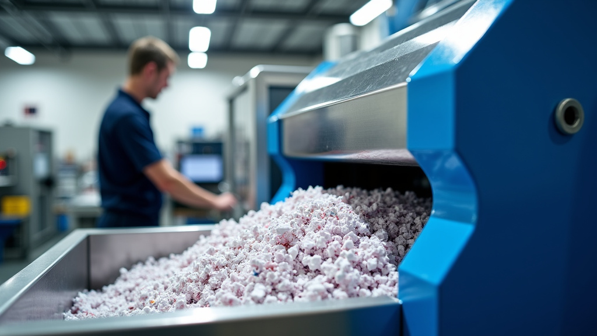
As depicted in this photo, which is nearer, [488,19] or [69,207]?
[488,19]

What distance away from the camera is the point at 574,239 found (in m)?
0.60

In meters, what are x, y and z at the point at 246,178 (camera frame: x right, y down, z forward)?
(-0.25, 0.05, 1.95)

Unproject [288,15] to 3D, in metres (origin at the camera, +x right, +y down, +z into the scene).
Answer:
(-0.15, -2.45, 6.68)

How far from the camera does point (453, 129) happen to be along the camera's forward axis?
20.1 inches

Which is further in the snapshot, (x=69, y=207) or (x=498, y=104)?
(x=69, y=207)

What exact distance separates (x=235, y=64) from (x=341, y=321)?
363 inches

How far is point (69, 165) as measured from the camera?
25.6 feet

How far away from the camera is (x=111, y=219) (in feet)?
6.64

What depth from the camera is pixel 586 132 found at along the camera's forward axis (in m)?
0.60

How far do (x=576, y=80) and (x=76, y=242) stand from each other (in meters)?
1.10

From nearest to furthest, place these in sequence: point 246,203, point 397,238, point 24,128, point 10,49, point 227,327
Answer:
point 227,327 < point 397,238 < point 246,203 < point 24,128 < point 10,49

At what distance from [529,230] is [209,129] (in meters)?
8.88

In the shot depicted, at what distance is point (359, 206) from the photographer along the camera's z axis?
85 cm

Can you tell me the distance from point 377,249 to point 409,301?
4.8 inches

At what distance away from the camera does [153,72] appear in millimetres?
2227

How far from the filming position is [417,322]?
547mm

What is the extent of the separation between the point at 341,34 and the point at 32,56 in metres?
8.17

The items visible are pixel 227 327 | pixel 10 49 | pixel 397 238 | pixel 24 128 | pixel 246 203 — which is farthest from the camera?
pixel 10 49

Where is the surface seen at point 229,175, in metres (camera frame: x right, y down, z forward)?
(-0.45, 0.05, 2.70)

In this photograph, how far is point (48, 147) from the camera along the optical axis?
5949mm

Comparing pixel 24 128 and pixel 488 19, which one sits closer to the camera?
pixel 488 19

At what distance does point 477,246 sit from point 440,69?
0.76 feet
